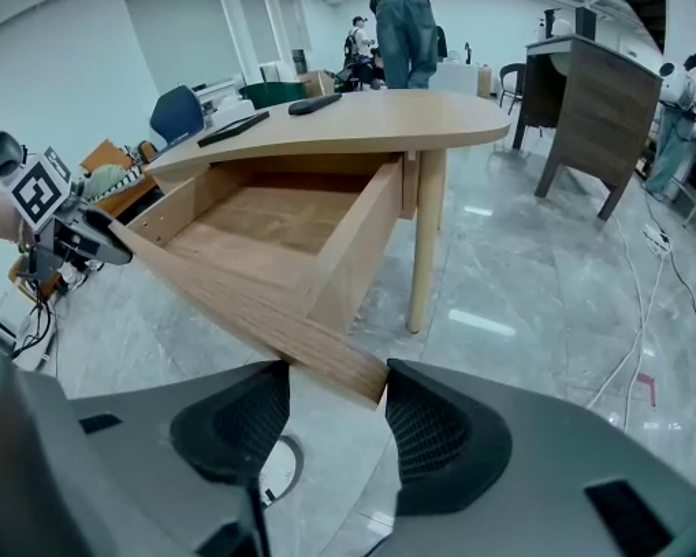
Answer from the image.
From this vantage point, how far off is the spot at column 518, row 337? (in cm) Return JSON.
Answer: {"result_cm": 44.4}
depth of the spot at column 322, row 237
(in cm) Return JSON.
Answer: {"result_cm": 18.6}
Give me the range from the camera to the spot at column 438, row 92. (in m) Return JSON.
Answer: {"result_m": 0.355}
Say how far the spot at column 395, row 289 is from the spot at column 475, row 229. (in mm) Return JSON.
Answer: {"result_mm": 412}
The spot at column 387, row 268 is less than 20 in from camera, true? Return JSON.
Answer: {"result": false}
